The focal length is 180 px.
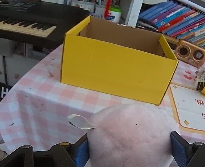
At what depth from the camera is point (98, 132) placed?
4.77 inches

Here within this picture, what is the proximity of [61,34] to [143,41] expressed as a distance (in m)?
0.308

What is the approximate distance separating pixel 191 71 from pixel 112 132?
0.626 m

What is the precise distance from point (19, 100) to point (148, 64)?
0.292 meters

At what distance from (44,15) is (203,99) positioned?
2.341 ft

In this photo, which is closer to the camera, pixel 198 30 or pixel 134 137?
pixel 134 137

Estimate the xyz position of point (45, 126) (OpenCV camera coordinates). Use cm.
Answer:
(-13.6, 9.9, 39.5)

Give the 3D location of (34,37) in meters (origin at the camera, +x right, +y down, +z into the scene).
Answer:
(-0.257, -0.170, 0.611)

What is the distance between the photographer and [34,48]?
1.070m

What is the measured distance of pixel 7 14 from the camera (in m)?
0.717

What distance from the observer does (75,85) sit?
1.315 feet

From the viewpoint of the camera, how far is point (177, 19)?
82.5 cm

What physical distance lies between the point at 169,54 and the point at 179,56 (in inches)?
13.69

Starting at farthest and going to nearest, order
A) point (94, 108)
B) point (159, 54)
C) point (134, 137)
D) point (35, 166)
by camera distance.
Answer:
1. point (159, 54)
2. point (94, 108)
3. point (134, 137)
4. point (35, 166)

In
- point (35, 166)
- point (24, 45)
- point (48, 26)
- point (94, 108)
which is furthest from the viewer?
point (24, 45)

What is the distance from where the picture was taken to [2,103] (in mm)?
374

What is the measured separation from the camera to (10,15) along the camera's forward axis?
708 mm

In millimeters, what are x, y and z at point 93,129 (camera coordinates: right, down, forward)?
(-7, 33, 124)

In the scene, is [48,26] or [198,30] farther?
[198,30]

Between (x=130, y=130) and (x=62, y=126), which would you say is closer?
(x=130, y=130)

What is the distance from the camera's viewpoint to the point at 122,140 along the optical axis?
0.374 feet

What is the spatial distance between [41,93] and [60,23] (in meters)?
0.437

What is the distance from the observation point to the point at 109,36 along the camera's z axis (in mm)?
543
